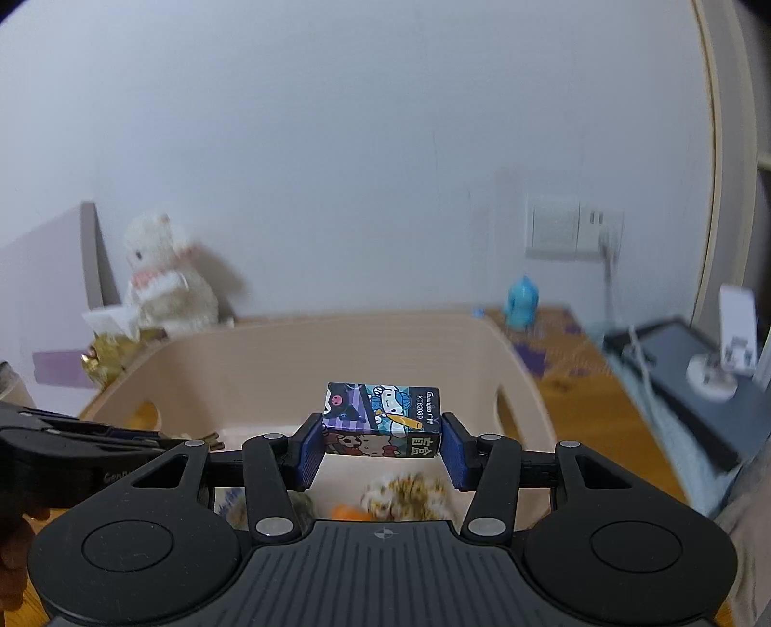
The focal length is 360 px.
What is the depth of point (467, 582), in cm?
4.4
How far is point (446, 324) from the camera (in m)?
0.28
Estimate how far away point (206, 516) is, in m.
0.06
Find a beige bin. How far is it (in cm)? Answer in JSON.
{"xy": [245, 382], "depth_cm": 31.8}
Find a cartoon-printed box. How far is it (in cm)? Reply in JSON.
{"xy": [378, 421], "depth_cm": 13.0}
